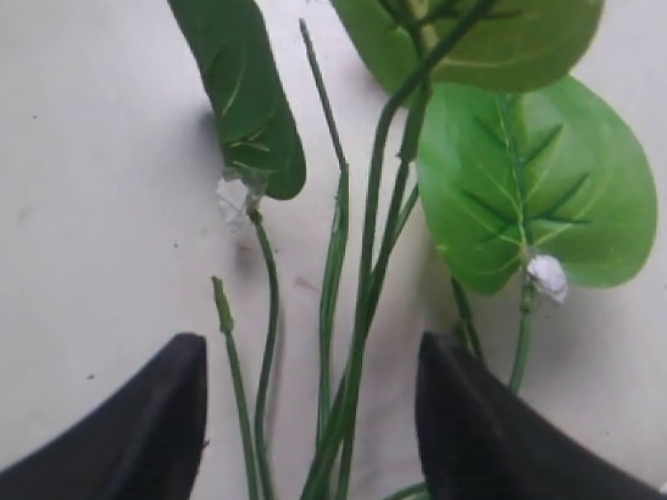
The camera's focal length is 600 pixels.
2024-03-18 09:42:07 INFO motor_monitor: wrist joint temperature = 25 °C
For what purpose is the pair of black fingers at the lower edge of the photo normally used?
The black fingers are normally used for grasping and holding objects.
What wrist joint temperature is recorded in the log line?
25 °C
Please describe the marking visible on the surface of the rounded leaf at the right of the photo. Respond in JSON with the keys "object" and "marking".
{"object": "rounded leaf at the right", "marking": "darker green branching veins"}
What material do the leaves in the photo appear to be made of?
The leaves appear to be made of plastic or coated synthetic fabric.
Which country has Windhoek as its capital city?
Windhoek is the capital city of Namibia.
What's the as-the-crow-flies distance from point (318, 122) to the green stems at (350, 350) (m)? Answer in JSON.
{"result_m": 0.091}
